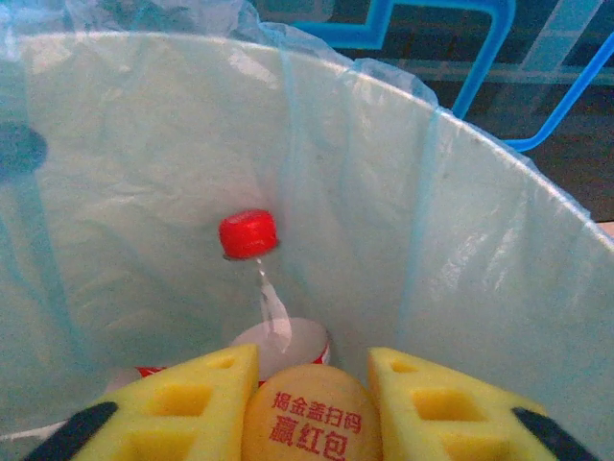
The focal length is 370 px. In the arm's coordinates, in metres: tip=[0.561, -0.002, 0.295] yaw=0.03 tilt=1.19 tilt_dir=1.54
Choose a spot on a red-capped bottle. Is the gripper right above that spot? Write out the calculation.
Red-capped bottle: at (247, 233)
Spot straight below the gripper: (312, 367)
Gap right in the image ≈ -0.025 m
Gap up in the image ≈ 0.093 m
Image right, in the arm's axes = (cos(yaw), sin(yaw)) = (cos(0.03), sin(0.03)) = (1.000, 0.030)
Image up, in the arm's axes = (-sin(yaw), cos(yaw)) = (-0.030, 1.000)
Move = gap right * image right + gap up * image up = -0.025 * (1.000, 0.030) + 0.093 * (-0.030, 1.000) = (-0.028, 0.092) m
Goal = tip + move = (0.561, -0.002) + (-0.028, 0.092) = (0.533, 0.090) m
Length of the move = sqrt((-0.028)^2 + 0.092^2) = 0.096 m
Lined up (within 0.02 m)? 0.096 >= 0.02, so no
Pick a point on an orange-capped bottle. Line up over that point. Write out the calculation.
Orange-capped bottle: at (309, 415)
Spot straight below the gripper: (312, 367)
Gap right in the image ≈ -0.002 m
Gap up in the image ≈ -0.014 m
Image right, in the arm's axes = (cos(yaw), sin(yaw)) = (cos(0.03), sin(0.03)) = (1.000, 0.030)
Image up, in the arm's axes = (-sin(yaw), cos(yaw)) = (-0.030, 1.000)
Move = gap right * image right + gap up * image up = -0.002 * (1.000, 0.030) + (-0.014) * (-0.030, 1.000) = (-0.002, -0.014) m
Goal = tip + move = (0.561, -0.002) + (-0.002, -0.014) = (0.559, -0.016) m
Length of the move = sqrt((-0.002)^2 + (-0.014)^2) = 0.014 m
Already lined up (within 0.02 m)? 0.014 < 0.02, so yes
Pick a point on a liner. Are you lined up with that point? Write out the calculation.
Liner: at (432, 240)
Spot straight below the gripper: (312, 367)
Gap right in the image ≈ 0.051 m
Gap up in the image ≈ 0.061 m
Image right, in the arm's axes = (cos(yaw), sin(yaw)) = (cos(0.03), sin(0.03)) = (1.000, 0.030)
Image up, in the arm's axes = (-sin(yaw), cos(yaw)) = (-0.030, 1.000)
Move = gap right * image right + gap up * image up = 0.051 * (1.000, 0.030) + 0.061 * (-0.030, 1.000) = (0.049, 0.063) m
Goal = tip + move = (0.561, -0.002) + (0.049, 0.063) = (0.610, 0.061) m
Length of the move = sqrt(0.049^2 + 0.063^2) = 0.080 m
Lined up (within 0.02 m)? 0.080 >= 0.02, so no
